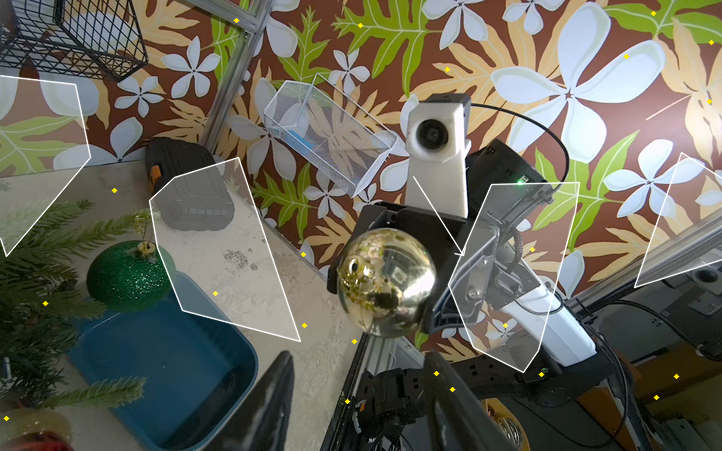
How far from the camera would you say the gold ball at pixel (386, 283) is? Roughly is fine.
The camera sees the gold ball at pixel (386, 283) at a depth of 121 mm.
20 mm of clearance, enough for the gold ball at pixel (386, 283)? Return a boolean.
False
